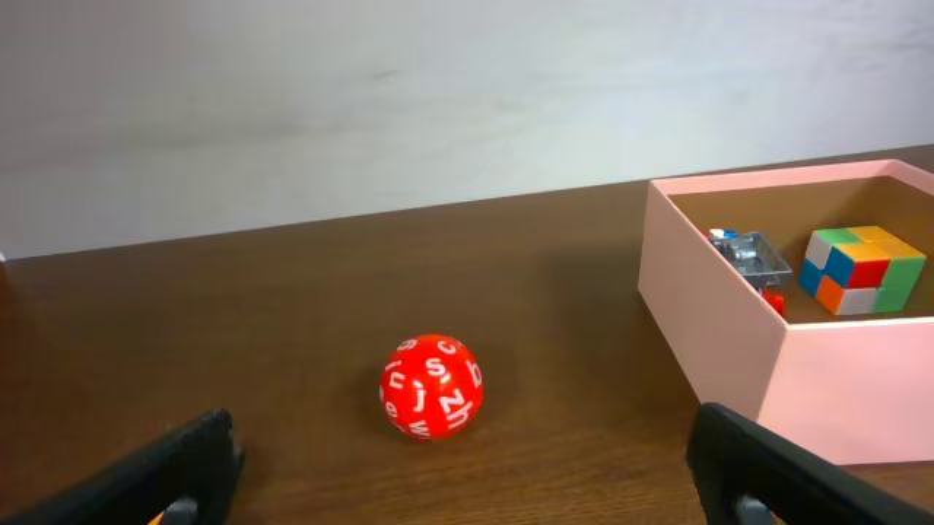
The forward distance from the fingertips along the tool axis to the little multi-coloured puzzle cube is 23cm.
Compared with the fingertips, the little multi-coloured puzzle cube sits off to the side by 29cm to the right.
